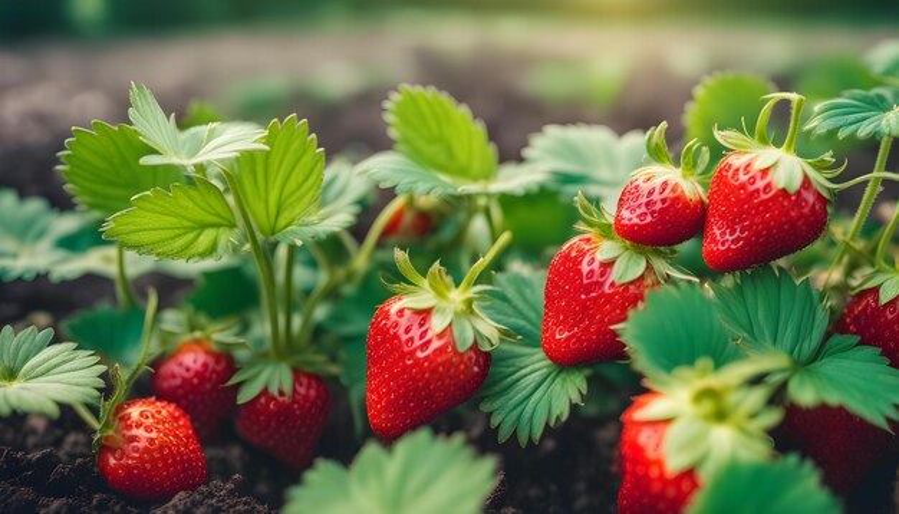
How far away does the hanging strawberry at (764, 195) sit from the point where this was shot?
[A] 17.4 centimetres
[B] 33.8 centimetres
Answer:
[B] 33.8 centimetres
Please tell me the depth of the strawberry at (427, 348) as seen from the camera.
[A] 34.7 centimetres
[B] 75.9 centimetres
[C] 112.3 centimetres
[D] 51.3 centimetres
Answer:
[A] 34.7 centimetres
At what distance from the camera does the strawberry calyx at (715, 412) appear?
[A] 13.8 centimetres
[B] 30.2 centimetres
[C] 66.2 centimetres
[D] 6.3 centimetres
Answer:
[B] 30.2 centimetres
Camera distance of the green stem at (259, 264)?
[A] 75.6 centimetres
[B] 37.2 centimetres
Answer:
[B] 37.2 centimetres
